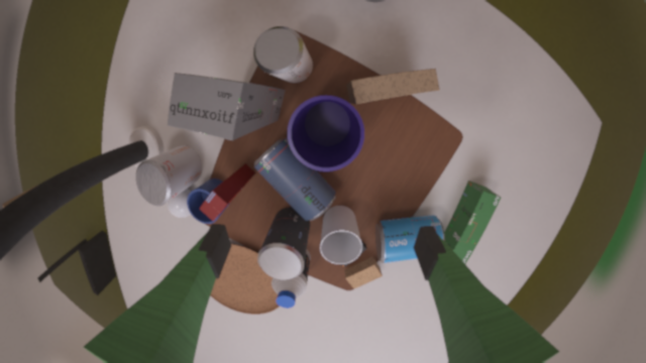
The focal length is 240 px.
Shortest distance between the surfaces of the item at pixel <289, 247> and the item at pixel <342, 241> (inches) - 0.8 in
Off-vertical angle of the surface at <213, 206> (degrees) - 90°
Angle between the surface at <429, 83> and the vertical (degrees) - 90°
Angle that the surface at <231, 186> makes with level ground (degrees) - 90°
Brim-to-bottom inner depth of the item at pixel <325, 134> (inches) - 4.4 in
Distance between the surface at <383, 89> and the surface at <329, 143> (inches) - 5.2 in
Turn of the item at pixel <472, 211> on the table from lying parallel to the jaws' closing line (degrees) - 75°
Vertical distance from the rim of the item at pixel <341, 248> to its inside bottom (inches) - 3.1 in
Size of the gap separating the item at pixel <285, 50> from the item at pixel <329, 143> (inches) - 1.4 in
